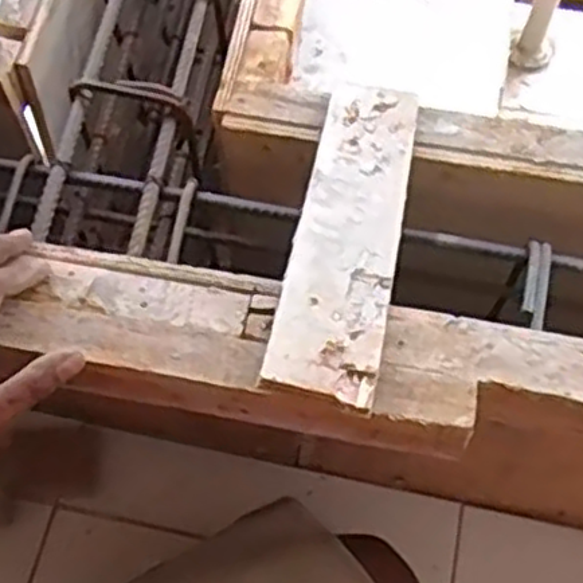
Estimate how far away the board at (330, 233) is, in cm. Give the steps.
Edges: (390, 92), (313, 395)
Physical size ≈ 22.5 cm
Size in pixels = √((390 - 313)² + (395 - 92)²) = 313 px
Focal length ≈ 870 px
Depth = focal length × physical size / size in pixels = 870 × 22.5 / 313 = 62.5 cm
